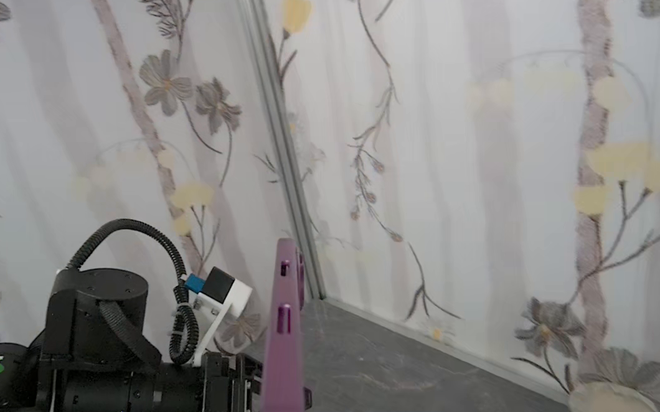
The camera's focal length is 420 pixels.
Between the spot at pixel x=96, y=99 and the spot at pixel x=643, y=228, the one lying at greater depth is the spot at pixel x=96, y=99.
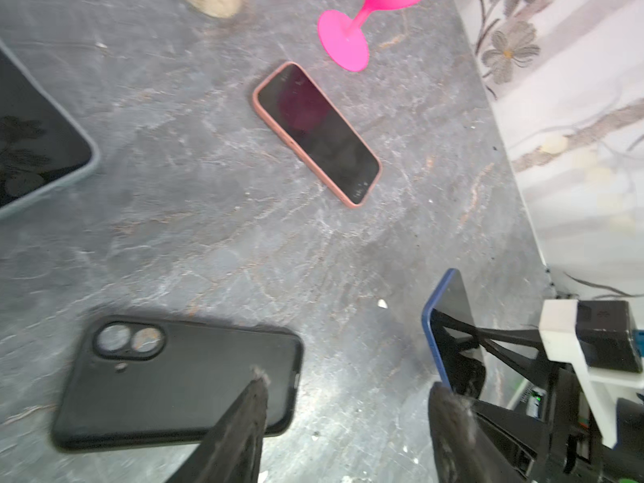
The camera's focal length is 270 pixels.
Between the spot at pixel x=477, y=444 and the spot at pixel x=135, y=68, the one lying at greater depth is the spot at pixel x=135, y=68.
